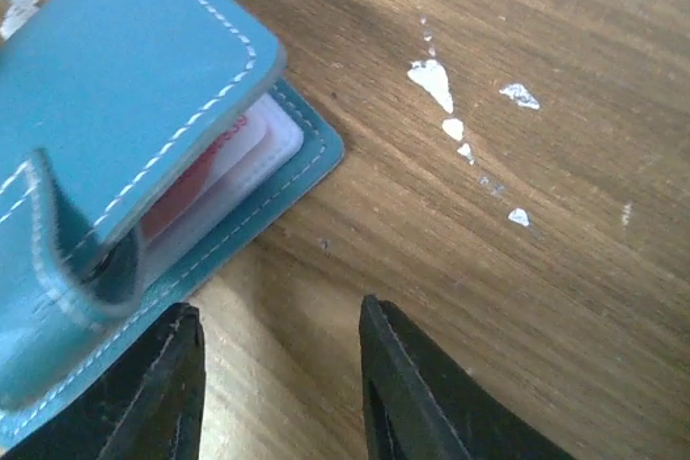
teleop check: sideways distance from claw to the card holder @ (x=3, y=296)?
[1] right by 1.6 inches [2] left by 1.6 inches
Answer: 2
